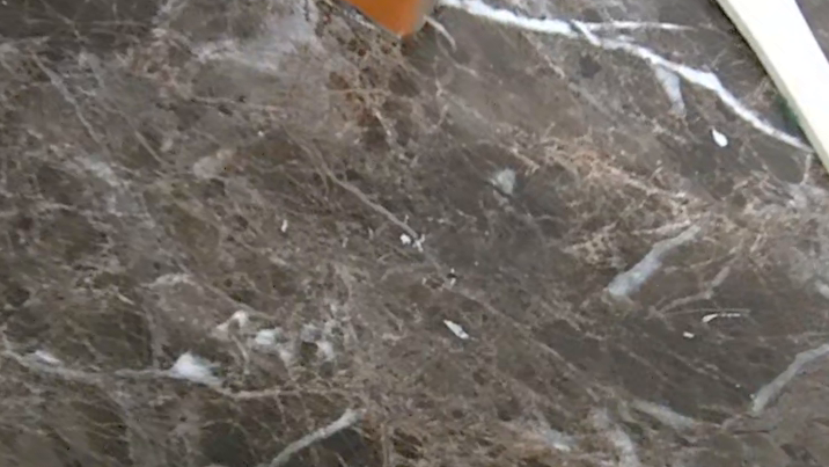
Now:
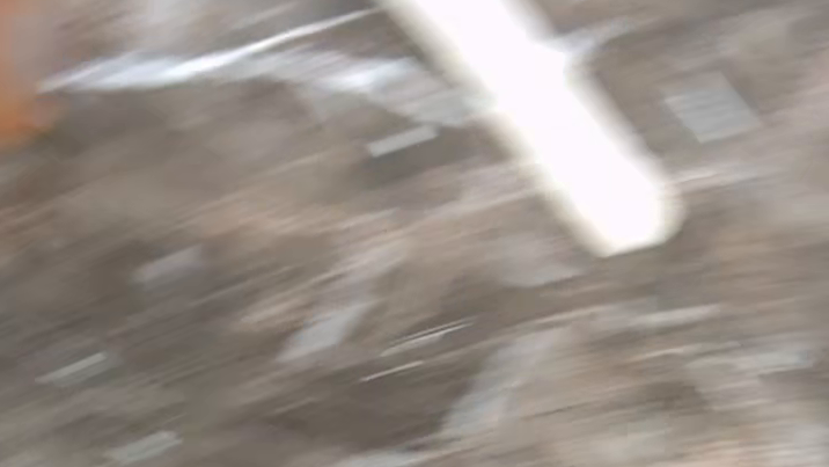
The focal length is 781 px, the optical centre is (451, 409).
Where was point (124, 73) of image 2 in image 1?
[497, 11]
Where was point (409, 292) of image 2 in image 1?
[699, 270]
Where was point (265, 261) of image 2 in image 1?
[585, 202]
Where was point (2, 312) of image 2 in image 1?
[353, 172]
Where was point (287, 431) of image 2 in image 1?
[584, 358]
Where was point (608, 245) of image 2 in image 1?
out of view
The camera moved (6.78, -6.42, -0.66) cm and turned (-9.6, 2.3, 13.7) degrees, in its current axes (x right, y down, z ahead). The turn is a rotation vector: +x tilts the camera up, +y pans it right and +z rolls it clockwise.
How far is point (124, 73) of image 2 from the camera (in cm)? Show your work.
In image 1: (497, 11)
Lens distortion: small, but non-square pixels can throw off triangulation
Depth by eye ≈ 23.6 cm
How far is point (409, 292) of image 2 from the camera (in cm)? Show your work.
In image 1: (699, 270)
Lens distortion: small, but non-square pixels can throw off triangulation
Depth by eye ≈ 24.4 cm
